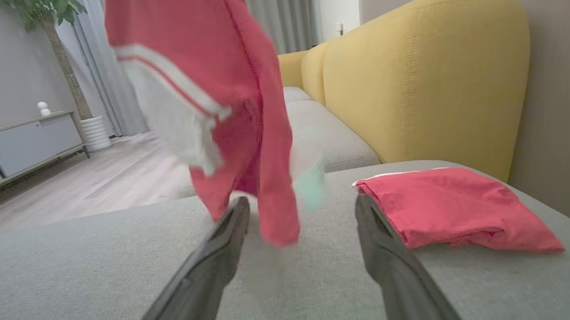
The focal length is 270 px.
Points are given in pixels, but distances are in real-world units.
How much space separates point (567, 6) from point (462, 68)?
0.723ft

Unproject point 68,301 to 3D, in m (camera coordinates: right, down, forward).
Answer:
(-0.231, 0.150, 0.272)

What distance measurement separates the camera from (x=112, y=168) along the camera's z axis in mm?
2268

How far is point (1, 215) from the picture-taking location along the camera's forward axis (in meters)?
1.684

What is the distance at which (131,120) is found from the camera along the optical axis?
3.760 metres

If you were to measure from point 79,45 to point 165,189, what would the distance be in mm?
3051

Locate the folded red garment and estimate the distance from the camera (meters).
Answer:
(455,209), 0.266 meters

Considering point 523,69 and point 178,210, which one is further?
point 523,69

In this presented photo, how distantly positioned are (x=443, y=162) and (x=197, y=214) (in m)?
0.469

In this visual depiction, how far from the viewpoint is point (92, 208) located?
5.121ft

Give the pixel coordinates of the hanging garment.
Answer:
[197,49]

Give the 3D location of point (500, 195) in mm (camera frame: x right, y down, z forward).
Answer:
(253, 41, 291)

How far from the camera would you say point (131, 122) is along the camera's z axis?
376.7 cm

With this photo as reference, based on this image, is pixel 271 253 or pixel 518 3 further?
pixel 518 3

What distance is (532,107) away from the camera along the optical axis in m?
0.582

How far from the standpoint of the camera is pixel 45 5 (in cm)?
268.3

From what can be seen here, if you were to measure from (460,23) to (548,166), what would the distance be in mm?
375

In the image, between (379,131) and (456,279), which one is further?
(379,131)

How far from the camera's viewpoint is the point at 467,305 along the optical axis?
19.8 cm
